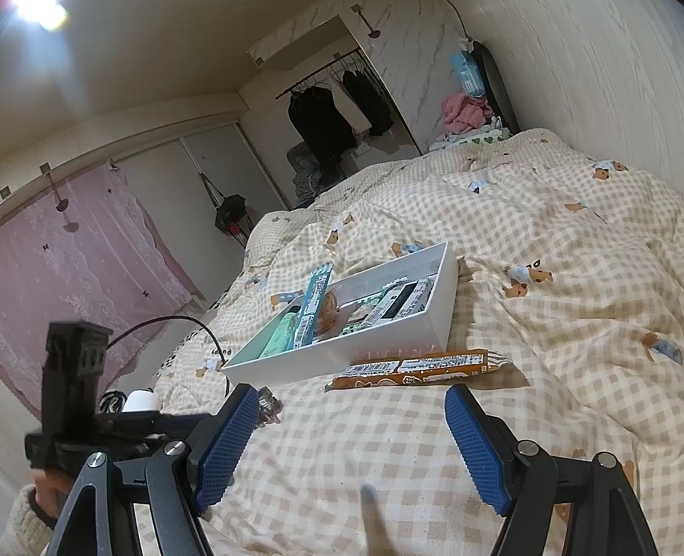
Which is at less depth: the orange bar at <421, 367> or point <248, 355>? Answer in a sentence.
Pretty sure it's the orange bar at <421, 367>.

Which of point <228, 440> and point <487, 209> is the camera farther from? Tell me briefly.
Point <487, 209>.

please estimate depth for point <130, 387>
In m, please. Answer in a sentence.
That's 1.284 m.

